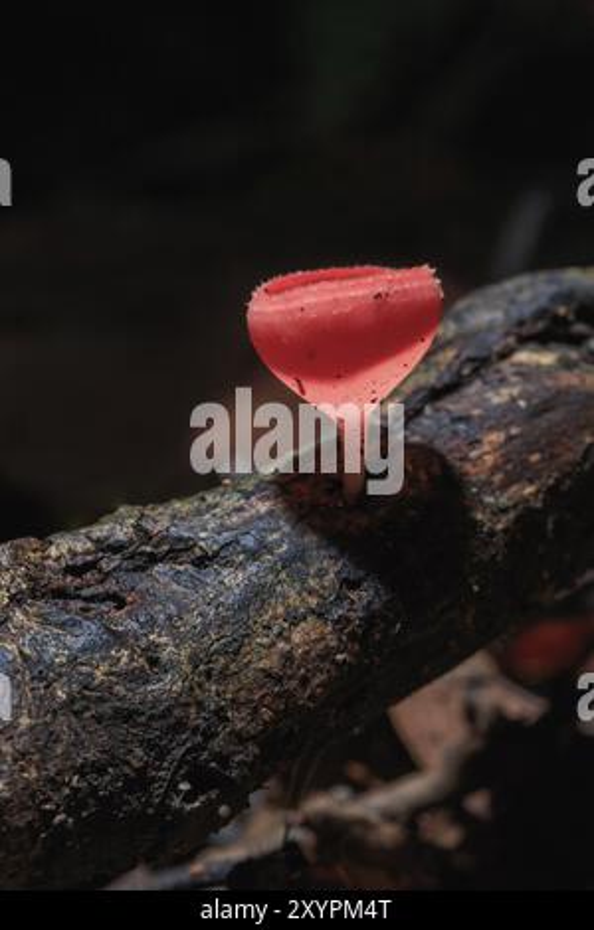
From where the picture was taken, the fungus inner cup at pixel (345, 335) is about 24.5cm away.
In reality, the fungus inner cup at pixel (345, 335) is 2.8cm wide.
